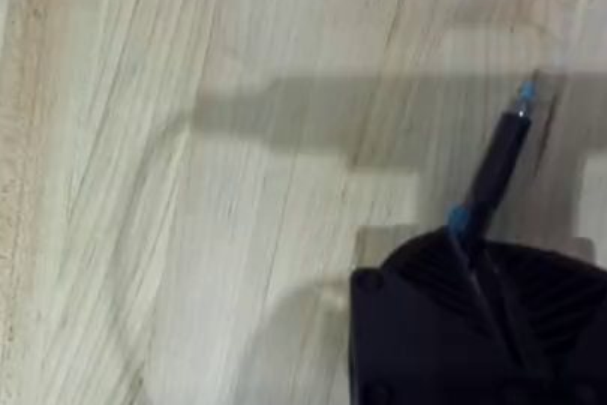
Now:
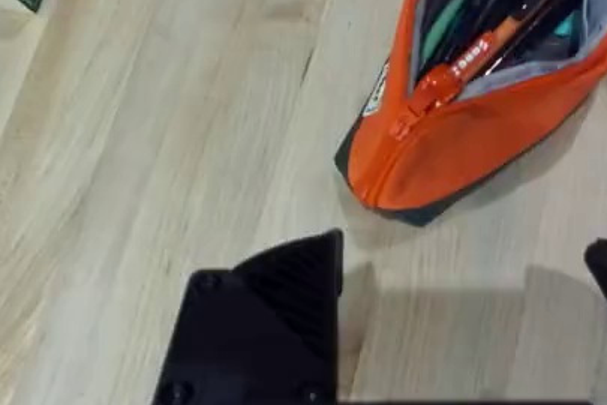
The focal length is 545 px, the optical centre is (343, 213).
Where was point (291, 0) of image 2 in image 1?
out of view
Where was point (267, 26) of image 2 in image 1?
[457, 40]
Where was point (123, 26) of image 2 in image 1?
[159, 34]
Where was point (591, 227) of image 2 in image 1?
out of view
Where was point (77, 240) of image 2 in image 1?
out of view
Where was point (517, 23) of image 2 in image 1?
out of view
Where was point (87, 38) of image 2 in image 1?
[92, 58]
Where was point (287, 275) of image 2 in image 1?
on the gripper
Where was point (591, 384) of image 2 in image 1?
out of view
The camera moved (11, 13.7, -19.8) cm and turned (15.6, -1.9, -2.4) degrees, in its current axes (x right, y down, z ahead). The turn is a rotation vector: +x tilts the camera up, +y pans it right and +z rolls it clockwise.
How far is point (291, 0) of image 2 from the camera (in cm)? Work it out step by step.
Same point in image 1: out of view, so can't triangulate
Estimated depth ≈ 41.7 cm
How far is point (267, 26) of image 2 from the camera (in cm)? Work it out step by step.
Same point in image 1: (457, 40)
Lens distortion: small
With the camera's turn undone = (457, 40) rotated by (-15.6, 1.9, 2.4) degrees = (474, 198)
Shift in x = 474 − 267 = 207 px
Pixels from centre = 474 − 343 = 131 px
Depth = (focal length × move right − pixels from centre × move ahead) / shift = (545 × 11 − 131 × (-19.8)) / 207 = (5995 − (-2593.8)) / 207 = 8588.8 / 207 = 41.5 cm
